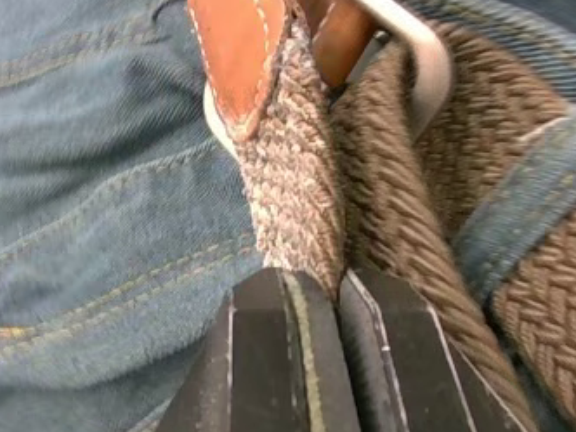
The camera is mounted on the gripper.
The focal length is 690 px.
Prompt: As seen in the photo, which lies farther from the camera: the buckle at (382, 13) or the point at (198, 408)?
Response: The buckle at (382, 13)

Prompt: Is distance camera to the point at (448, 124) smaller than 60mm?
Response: No

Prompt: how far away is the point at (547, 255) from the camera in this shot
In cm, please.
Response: Around 11.1cm

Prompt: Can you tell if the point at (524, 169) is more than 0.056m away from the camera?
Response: Yes

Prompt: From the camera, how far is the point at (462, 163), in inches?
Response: Around 4.7in

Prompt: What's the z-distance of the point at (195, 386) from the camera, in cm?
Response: Around 6.9cm

